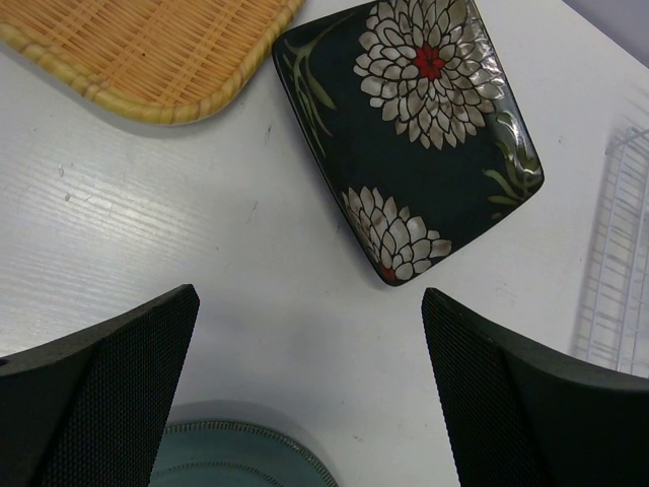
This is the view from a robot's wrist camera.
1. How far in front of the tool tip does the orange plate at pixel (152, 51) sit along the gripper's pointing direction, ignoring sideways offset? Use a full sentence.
Measured along the approach axis, the fingertips are short of the orange plate at pixel (152, 51) by 0.162 metres.
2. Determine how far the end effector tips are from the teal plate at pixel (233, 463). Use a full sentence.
The gap between the jaw tips and the teal plate at pixel (233, 463) is about 0.161 metres.
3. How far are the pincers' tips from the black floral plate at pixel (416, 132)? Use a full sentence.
From the end effector fingertips to the black floral plate at pixel (416, 132) it is 0.214 metres.
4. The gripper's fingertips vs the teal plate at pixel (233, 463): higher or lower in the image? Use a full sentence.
The gripper's fingertips are higher in the image.
